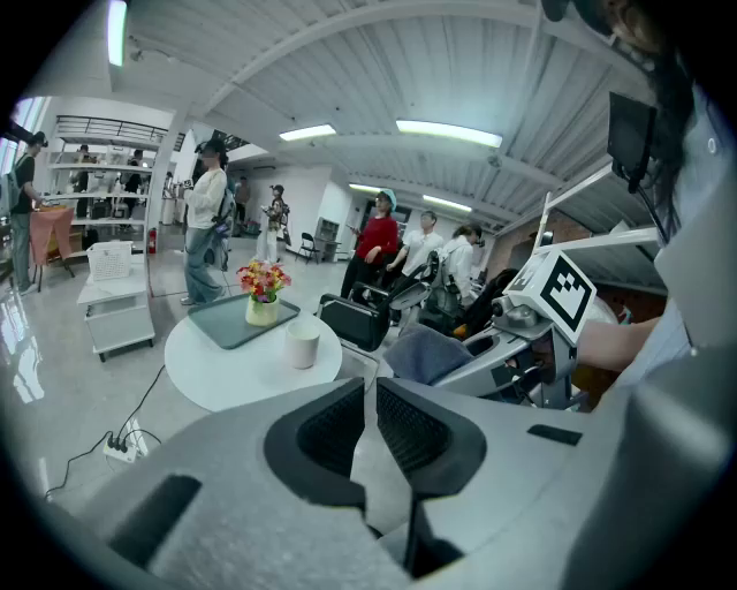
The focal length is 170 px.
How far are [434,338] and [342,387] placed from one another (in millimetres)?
114

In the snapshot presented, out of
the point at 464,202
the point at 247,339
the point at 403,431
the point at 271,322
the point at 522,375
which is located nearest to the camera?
the point at 403,431

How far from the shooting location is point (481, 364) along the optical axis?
0.423 feet

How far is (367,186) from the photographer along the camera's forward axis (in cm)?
446.9

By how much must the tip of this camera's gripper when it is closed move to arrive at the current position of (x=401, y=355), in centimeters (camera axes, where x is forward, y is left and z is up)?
(5.9, -2.5, -0.8)

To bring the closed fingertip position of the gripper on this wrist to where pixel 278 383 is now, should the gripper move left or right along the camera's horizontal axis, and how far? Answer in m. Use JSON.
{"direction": "left", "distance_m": 0.199}

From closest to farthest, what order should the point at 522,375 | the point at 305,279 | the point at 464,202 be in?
the point at 522,375 → the point at 305,279 → the point at 464,202

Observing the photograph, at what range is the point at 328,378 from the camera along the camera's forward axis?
38.4 cm

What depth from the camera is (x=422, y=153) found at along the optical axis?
2601mm

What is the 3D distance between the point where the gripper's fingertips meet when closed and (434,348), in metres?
0.079

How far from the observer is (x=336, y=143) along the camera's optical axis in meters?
2.928

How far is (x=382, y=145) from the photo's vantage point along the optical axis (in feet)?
8.850

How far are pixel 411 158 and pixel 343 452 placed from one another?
13.252ft

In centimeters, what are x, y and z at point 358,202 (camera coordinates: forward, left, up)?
(522.4, 30.5, 298.5)

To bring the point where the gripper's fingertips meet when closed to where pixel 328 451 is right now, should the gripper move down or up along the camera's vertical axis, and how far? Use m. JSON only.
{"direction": "down", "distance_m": 0.025}

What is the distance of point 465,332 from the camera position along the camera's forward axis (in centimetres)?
141.9

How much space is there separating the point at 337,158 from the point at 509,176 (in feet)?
12.259

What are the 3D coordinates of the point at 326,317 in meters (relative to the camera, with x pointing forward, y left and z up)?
(1.071, 0.262, -0.143)

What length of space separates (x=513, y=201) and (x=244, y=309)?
4.632 m

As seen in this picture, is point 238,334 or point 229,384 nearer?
point 229,384

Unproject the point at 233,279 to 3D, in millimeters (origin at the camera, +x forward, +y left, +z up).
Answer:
(2113, 1917, 217)

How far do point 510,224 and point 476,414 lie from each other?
5.261 metres

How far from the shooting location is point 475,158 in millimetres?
2130

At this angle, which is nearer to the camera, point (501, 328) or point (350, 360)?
point (501, 328)

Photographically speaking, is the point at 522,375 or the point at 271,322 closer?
the point at 522,375

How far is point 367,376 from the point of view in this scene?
4.437 feet

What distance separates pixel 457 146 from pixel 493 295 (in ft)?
7.979
